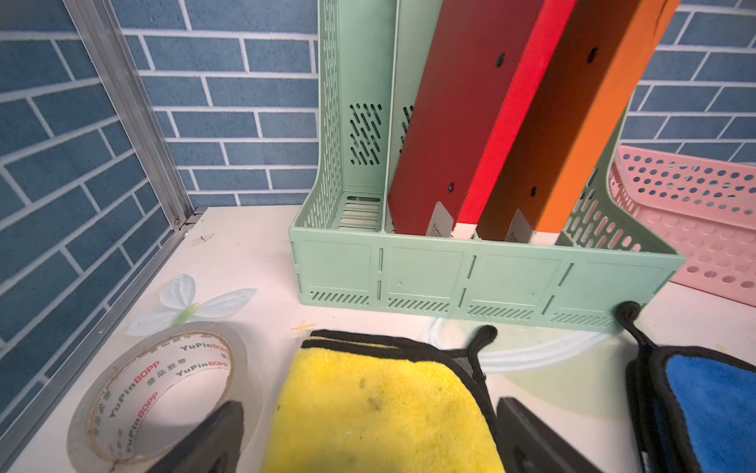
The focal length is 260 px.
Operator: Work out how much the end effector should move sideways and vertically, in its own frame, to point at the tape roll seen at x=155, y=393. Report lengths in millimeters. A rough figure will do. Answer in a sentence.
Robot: It's 164 millimetres to the left and 94 millimetres down in the gripper's frame.
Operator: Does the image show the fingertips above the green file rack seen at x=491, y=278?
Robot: No.
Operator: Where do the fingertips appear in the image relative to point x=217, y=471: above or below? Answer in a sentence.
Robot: The fingertips appear above point x=217, y=471 in the image.
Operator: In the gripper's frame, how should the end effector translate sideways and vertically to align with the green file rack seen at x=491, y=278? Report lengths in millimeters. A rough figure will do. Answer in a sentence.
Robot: The gripper should go 108 millimetres to the right and 42 millimetres down.
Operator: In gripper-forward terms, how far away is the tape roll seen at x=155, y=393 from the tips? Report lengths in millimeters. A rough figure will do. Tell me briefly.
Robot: Approximately 70 millimetres.
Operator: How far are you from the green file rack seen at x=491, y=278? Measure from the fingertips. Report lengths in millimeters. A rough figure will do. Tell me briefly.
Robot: Close to 180 millimetres.
